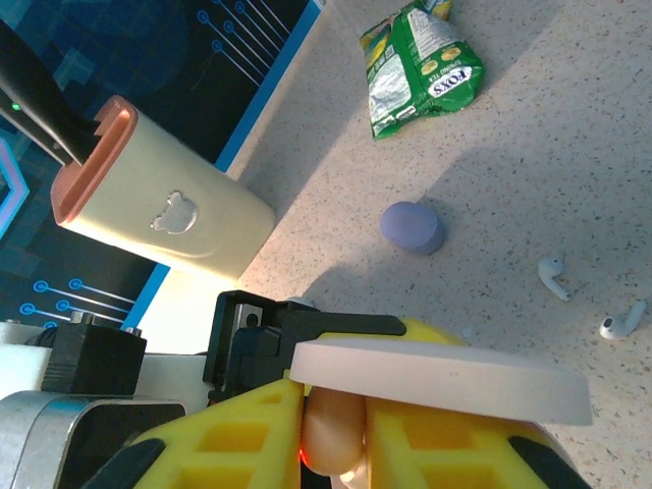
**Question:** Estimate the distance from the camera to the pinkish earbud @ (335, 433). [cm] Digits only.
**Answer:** 8.6

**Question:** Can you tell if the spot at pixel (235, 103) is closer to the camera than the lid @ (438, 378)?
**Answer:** No.

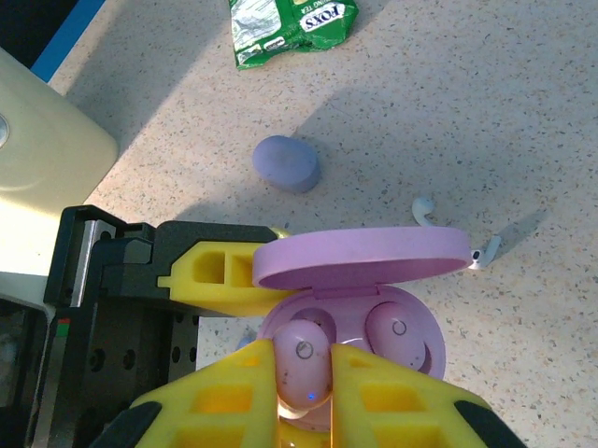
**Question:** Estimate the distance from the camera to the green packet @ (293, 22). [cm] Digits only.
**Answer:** 35.8

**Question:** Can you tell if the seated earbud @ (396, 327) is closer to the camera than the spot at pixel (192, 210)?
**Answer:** Yes.

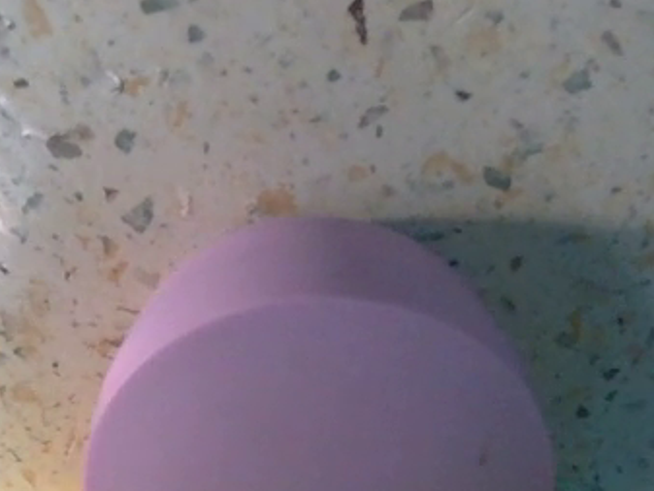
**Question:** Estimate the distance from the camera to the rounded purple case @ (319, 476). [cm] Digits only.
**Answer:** 5.9

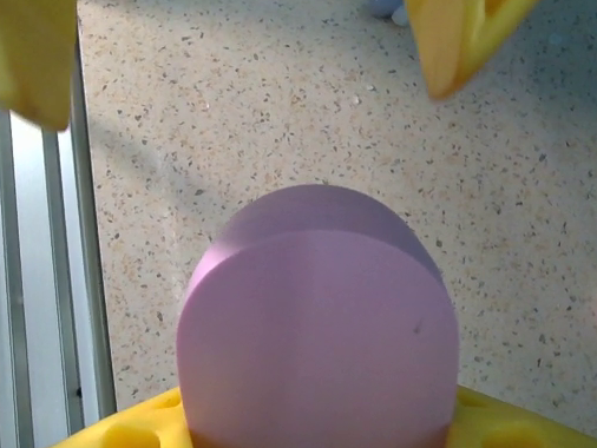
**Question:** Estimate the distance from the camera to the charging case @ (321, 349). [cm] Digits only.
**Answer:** 6.0

